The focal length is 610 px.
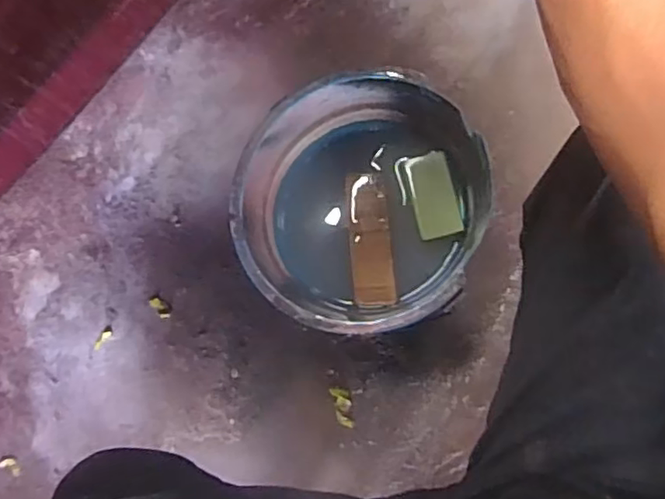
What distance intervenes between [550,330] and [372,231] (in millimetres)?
272

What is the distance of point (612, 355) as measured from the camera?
0.453 metres

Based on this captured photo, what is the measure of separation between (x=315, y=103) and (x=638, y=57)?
0.397 m

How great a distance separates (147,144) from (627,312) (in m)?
0.696

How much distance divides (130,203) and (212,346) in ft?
0.807

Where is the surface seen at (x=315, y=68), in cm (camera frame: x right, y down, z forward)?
(-2.4, -25.8, 87.2)

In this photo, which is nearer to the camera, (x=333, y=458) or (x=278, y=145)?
(x=278, y=145)

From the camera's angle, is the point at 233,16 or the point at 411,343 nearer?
the point at 411,343

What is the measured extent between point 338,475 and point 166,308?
32.6 cm

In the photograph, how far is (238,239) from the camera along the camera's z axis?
62.2 centimetres

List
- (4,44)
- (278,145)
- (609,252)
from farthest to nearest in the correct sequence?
(278,145)
(609,252)
(4,44)

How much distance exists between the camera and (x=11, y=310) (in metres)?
0.888

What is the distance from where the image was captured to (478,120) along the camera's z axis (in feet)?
2.774

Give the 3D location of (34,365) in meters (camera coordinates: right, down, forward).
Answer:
(-0.426, 0.166, 0.863)

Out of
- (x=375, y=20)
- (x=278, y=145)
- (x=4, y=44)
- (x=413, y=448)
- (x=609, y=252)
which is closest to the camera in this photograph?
(x=4, y=44)

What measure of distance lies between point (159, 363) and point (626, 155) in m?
0.690

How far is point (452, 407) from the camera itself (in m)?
0.777

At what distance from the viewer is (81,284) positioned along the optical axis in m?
0.880

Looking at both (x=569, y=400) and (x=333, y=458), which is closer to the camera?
(x=569, y=400)

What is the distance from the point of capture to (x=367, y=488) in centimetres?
77.1

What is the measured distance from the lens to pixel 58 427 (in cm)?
84.4

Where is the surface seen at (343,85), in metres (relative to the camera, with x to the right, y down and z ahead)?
(0.012, -0.172, 0.643)

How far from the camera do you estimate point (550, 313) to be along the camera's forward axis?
0.501m
